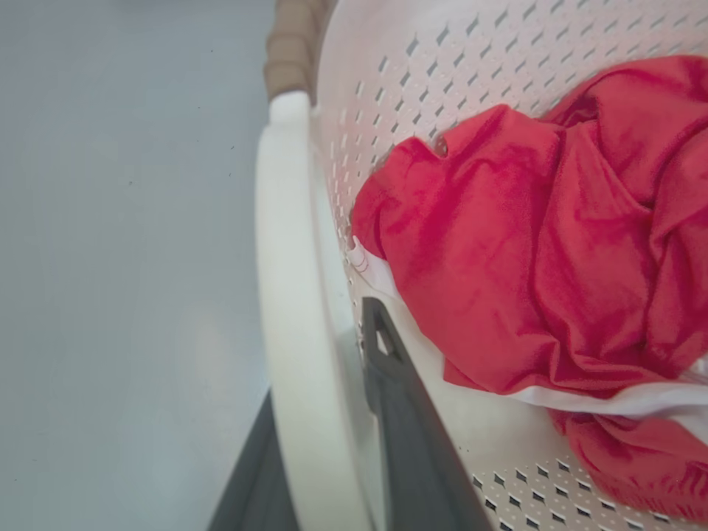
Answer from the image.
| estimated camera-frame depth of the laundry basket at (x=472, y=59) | 15.0cm. |
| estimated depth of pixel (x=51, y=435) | 34.8cm. |
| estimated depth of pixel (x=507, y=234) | 17.3cm. |
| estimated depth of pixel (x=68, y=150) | 37.4cm. |
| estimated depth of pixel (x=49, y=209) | 36.8cm. |
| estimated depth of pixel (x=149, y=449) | 35.5cm. |
